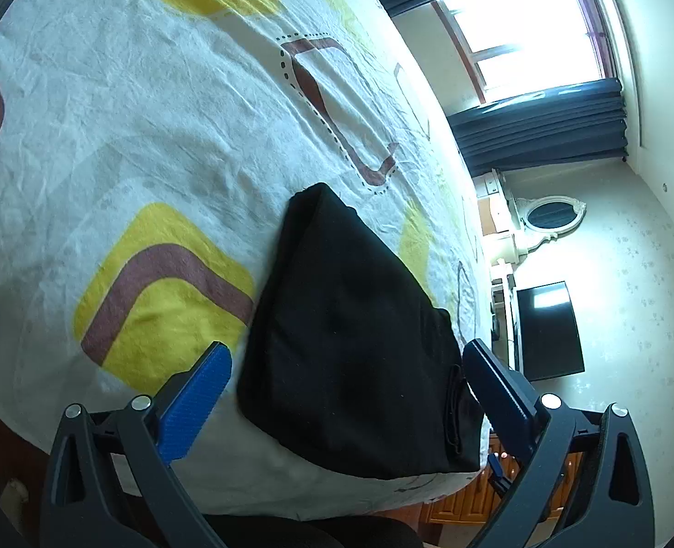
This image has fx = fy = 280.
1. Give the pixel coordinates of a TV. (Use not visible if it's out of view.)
(550, 329)
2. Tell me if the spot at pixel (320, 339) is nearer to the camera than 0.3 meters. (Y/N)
Y
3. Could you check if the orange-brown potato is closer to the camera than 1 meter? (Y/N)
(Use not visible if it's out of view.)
not visible
